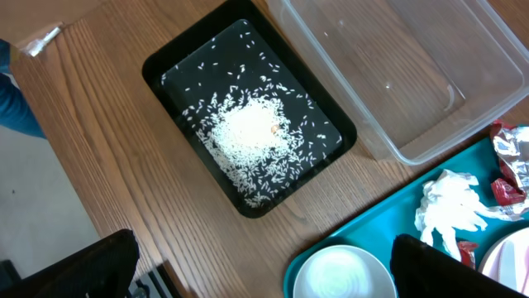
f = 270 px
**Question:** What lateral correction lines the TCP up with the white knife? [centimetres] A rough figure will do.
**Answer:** Right 31 centimeters.

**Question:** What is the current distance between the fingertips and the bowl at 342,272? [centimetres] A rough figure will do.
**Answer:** Approx. 31 centimeters.

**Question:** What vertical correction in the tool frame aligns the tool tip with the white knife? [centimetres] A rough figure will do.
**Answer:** Down 21 centimeters.

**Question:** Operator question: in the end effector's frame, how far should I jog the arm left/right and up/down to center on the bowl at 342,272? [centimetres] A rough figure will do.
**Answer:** Right 10 centimeters and down 23 centimeters.

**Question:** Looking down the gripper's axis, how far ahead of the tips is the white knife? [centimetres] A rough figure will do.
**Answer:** Approx. 17 centimeters.

